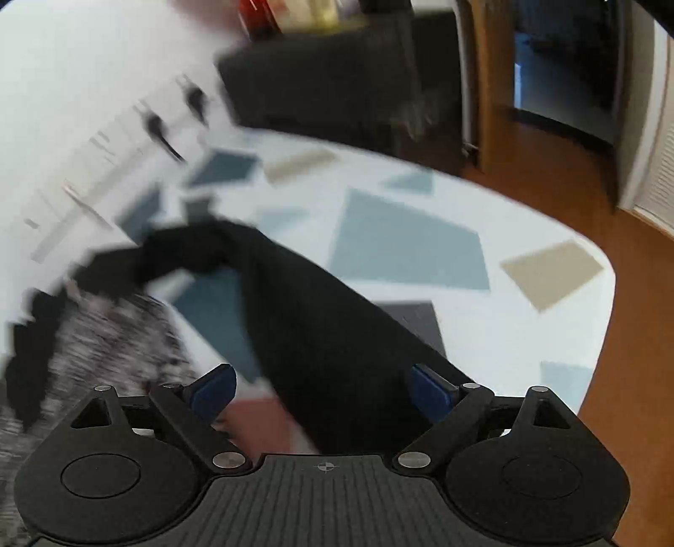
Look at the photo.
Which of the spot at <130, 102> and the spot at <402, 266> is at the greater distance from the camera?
the spot at <130, 102>
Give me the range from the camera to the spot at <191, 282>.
297 millimetres
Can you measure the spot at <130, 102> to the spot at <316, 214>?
388 millimetres
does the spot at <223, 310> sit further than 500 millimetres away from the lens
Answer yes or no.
no
